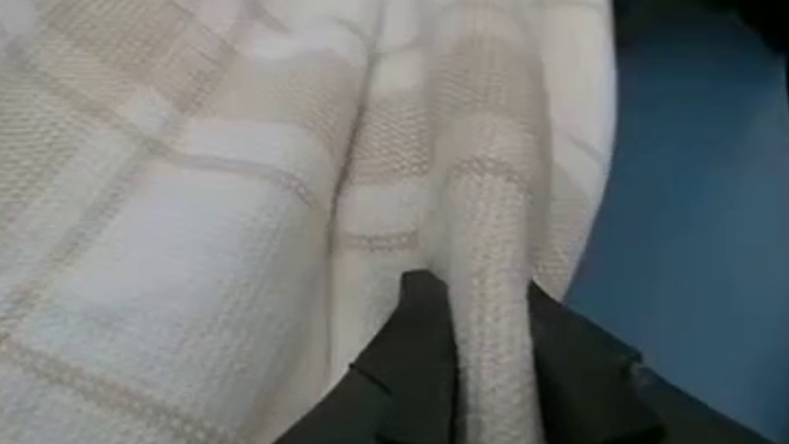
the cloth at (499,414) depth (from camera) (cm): 7.7
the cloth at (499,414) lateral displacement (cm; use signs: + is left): -0.1
